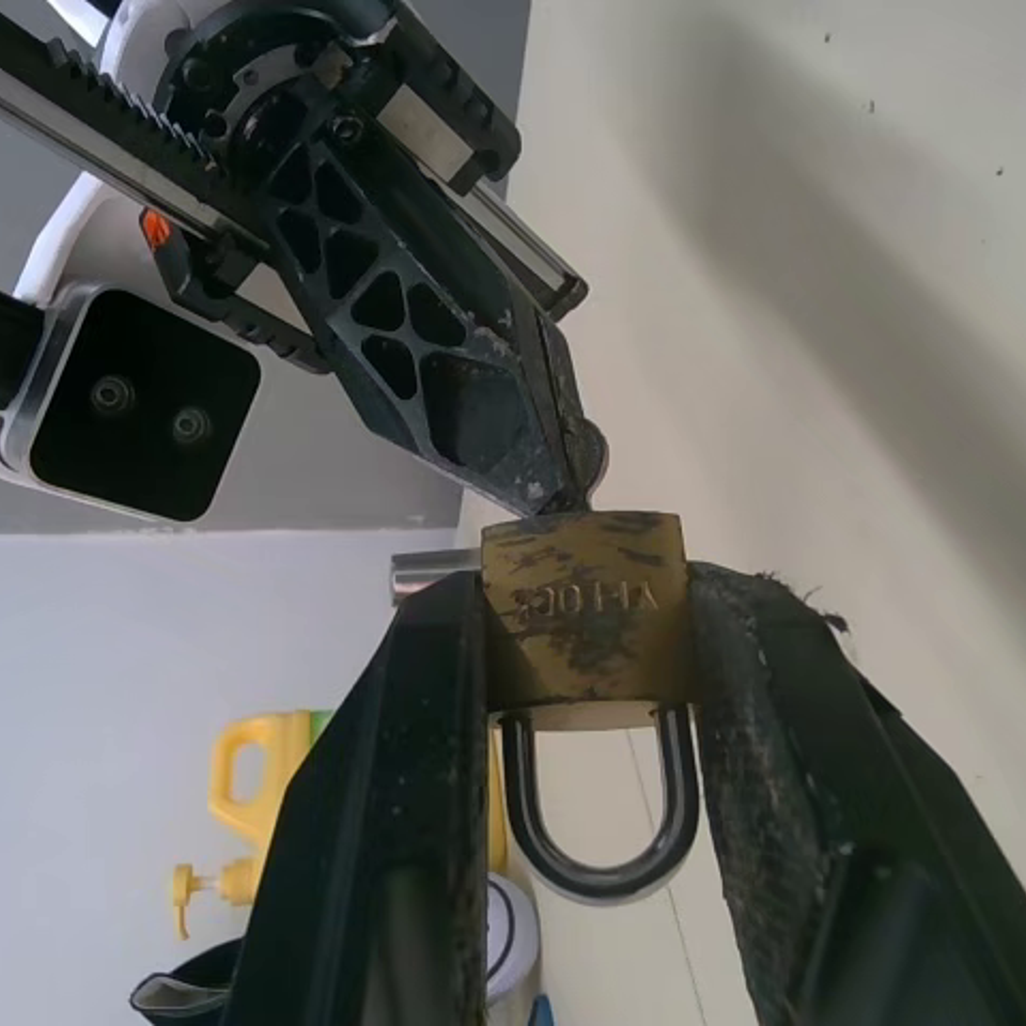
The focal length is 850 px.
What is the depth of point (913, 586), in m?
0.182
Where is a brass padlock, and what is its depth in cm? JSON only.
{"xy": [588, 588], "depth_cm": 9.6}
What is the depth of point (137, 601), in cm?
83.7
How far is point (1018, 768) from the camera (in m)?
0.153
